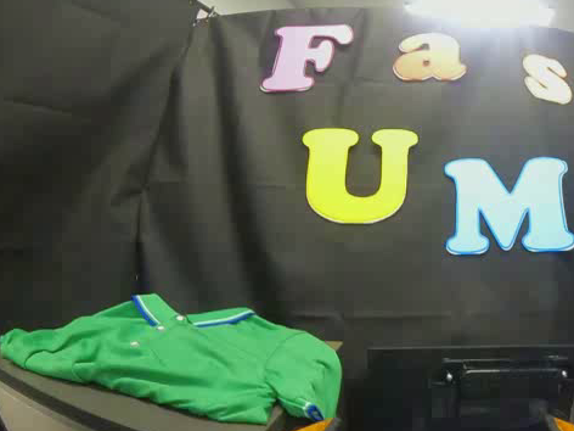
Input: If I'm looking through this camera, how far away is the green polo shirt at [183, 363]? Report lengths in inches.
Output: From where the picture was taken, the green polo shirt at [183, 363] is about 14 inches away.
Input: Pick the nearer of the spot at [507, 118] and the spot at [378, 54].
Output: Between the spot at [507, 118] and the spot at [378, 54], the lens is nearest to the spot at [507, 118].
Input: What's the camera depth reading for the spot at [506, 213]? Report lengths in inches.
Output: The spot at [506, 213] appears at a camera distance of 36 inches.
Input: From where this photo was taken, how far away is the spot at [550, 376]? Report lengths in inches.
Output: Measured from the camera, the spot at [550, 376] is 14 inches away.
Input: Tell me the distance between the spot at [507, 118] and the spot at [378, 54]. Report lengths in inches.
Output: In the real scene, the spot at [507, 118] and the spot at [378, 54] are separated by 19 inches, point to point.
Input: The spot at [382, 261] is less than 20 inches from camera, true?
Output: No
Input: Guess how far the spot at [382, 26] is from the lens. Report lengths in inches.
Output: Measured from the camera, the spot at [382, 26] is 46 inches away.
